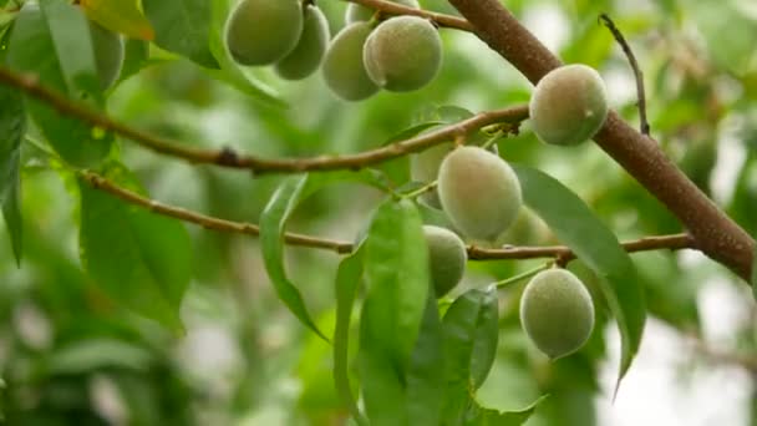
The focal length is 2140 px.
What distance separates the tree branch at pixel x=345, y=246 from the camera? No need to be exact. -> Approx. 91 cm.
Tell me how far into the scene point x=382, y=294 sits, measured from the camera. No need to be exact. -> Approx. 78 cm.
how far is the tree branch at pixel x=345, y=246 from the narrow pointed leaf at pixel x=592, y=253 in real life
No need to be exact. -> Approx. 12 cm.
